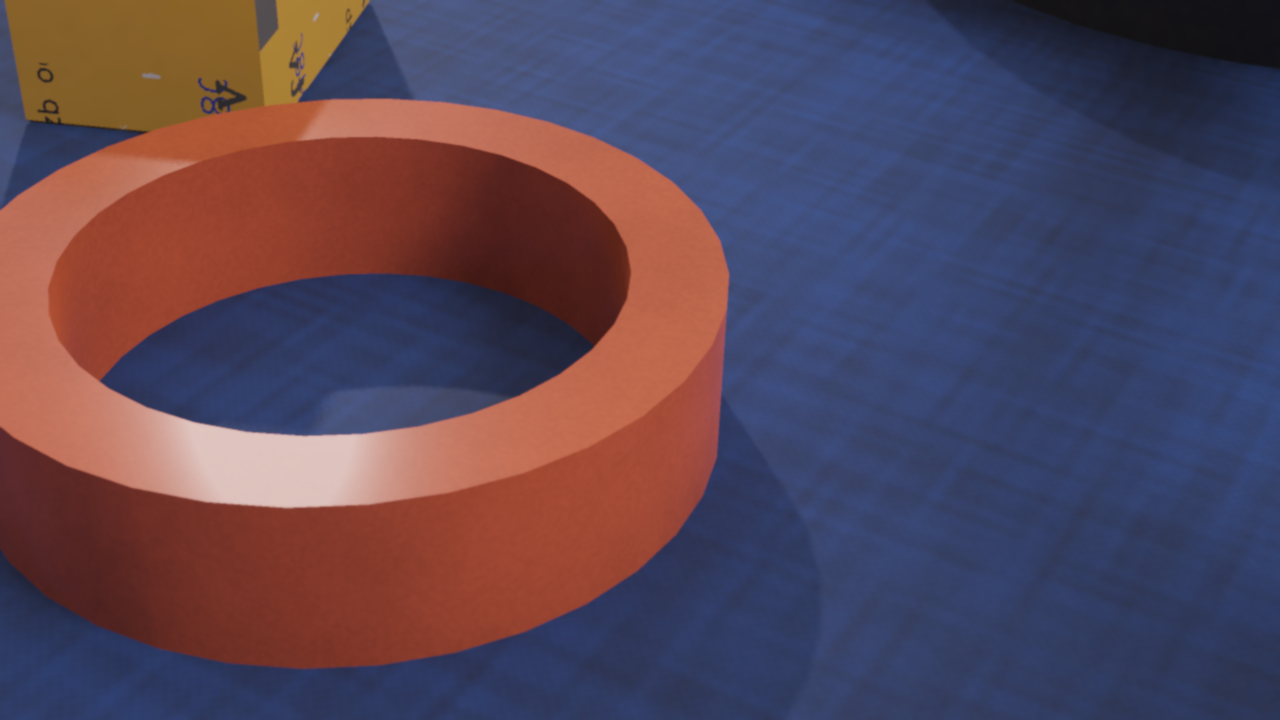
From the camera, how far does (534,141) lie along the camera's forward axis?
26.8 cm

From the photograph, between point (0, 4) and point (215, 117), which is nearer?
point (215, 117)

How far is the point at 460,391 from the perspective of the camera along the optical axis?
0.836 feet

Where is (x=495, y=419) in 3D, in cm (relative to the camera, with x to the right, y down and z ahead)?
(-1.7, 0.7, 20.9)

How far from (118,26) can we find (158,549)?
137 mm

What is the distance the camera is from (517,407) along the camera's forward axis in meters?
0.211

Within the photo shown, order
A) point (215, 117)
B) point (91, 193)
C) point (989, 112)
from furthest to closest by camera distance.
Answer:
point (989, 112)
point (215, 117)
point (91, 193)

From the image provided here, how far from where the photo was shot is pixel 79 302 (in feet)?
0.802

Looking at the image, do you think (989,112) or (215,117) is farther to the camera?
(989,112)

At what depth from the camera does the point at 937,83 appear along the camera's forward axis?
346 mm

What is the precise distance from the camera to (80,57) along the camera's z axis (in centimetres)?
31.1

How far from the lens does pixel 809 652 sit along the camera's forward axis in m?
0.212

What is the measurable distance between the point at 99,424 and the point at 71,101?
0.424 ft

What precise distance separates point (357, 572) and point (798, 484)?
66 millimetres

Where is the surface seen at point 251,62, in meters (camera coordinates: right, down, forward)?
(-0.067, -0.051, 0.307)

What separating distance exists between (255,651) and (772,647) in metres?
0.061

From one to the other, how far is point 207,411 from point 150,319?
0.023 metres

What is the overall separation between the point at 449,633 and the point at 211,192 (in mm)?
89

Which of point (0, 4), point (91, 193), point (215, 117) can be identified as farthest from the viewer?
point (0, 4)

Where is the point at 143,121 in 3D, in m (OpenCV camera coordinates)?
(-0.088, -0.042, 0.316)

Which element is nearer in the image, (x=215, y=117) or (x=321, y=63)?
(x=215, y=117)

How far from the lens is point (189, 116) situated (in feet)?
1.032

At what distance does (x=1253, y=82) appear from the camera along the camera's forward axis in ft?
1.151
